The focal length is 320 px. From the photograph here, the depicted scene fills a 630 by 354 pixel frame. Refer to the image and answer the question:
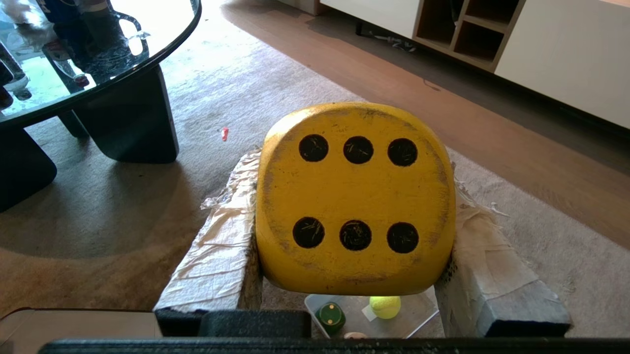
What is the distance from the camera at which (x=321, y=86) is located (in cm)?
132.9

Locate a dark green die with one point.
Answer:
[330,316]

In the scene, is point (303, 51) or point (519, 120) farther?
point (303, 51)

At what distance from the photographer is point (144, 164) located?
3.356ft

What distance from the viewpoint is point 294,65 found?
1.443 metres

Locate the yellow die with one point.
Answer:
(354, 196)

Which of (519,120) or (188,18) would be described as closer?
(188,18)

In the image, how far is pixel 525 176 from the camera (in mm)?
1000

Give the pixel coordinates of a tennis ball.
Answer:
(385, 307)

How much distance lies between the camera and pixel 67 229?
2.829 feet

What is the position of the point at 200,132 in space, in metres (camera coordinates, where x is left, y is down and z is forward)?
(0.412, -0.171, 1.133)

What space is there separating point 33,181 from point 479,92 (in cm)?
161.0

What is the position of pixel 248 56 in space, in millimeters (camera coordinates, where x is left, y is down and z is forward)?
(314, -587, 1498)

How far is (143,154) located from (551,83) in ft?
4.555

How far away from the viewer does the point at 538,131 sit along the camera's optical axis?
45.05 inches

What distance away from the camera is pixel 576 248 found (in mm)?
825

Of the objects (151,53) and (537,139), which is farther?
(537,139)

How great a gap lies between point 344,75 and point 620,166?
1041 millimetres

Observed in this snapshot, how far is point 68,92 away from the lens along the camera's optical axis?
53.2 cm

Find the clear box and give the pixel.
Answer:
(418, 315)

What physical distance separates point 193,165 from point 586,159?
1.312 meters
